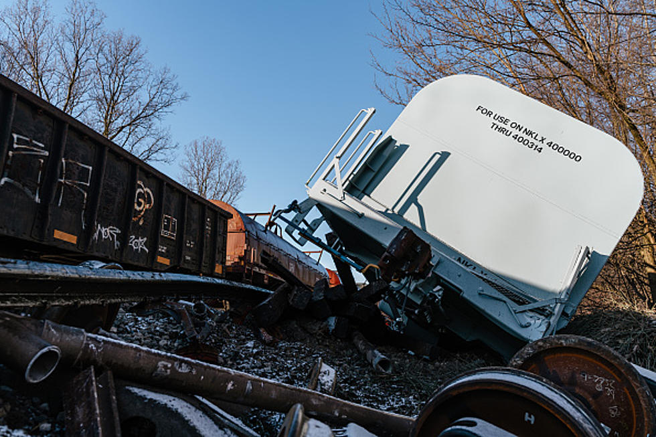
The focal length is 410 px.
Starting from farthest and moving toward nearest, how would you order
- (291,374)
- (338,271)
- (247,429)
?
(338,271) → (291,374) → (247,429)

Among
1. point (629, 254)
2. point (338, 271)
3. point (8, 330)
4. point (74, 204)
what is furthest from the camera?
point (629, 254)

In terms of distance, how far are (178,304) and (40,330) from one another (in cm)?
310

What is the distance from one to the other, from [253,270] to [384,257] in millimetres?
8380

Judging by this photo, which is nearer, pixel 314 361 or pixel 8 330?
pixel 8 330

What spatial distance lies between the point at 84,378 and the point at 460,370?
4856 millimetres

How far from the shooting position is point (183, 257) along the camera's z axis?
8219mm

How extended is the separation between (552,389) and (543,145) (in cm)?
529

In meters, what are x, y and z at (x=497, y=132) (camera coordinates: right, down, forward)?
(2.61, -1.33, 6.36)

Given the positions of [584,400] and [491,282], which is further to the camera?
[491,282]

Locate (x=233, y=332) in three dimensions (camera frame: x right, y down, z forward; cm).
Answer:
(-122, 147, 533)

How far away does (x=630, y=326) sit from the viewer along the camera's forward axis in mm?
5691

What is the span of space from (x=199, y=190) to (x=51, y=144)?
97.0 ft

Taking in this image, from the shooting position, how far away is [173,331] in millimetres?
4488

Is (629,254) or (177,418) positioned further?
(629,254)

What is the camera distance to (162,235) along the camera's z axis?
7539 millimetres

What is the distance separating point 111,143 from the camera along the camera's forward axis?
20.1 feet

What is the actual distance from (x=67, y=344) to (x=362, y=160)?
5.25 m

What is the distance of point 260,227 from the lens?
14.5 meters

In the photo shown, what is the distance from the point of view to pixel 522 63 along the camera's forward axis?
10641 millimetres

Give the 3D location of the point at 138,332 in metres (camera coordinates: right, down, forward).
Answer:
(-1.94, 1.17, 4.22)

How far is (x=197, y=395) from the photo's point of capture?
2.20m

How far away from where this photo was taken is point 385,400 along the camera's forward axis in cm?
419
